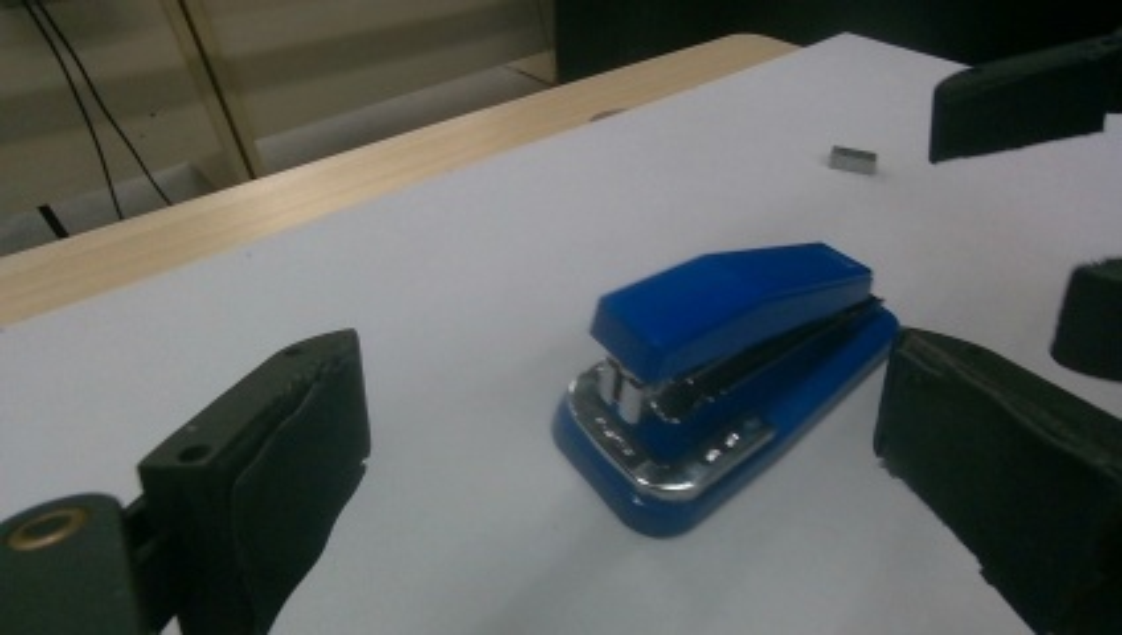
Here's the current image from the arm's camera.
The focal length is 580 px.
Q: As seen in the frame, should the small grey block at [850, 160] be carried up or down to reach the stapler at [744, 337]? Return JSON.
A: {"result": "down"}
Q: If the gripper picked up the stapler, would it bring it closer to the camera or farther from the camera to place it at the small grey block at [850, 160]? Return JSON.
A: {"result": "farther"}
